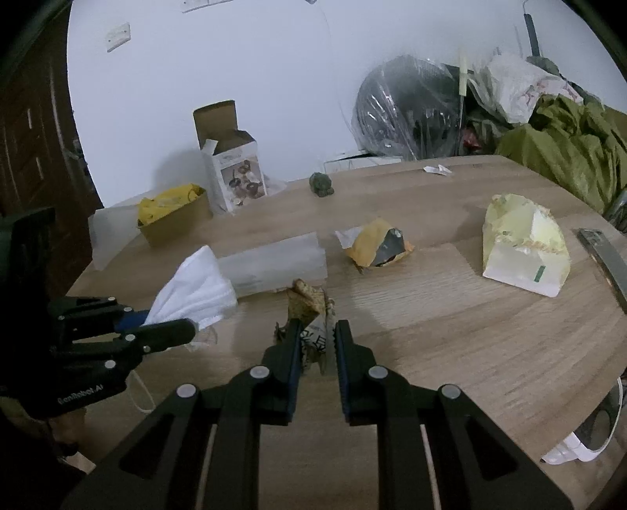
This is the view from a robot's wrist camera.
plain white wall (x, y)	(255, 79)
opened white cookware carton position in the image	(232, 172)
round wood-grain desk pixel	(450, 314)
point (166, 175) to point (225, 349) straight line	670 millimetres
